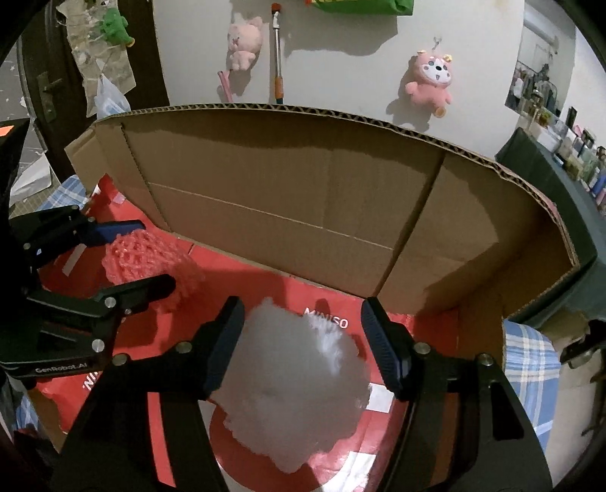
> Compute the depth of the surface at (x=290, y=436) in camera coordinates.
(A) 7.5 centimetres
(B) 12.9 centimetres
(A)
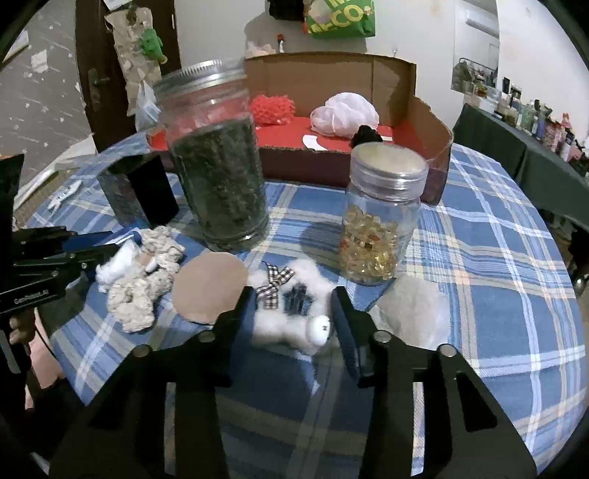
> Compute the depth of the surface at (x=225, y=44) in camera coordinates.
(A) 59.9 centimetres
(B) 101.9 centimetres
(B)
